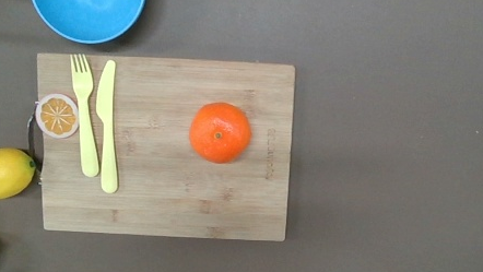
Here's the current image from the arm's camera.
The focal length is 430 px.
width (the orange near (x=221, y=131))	73mm
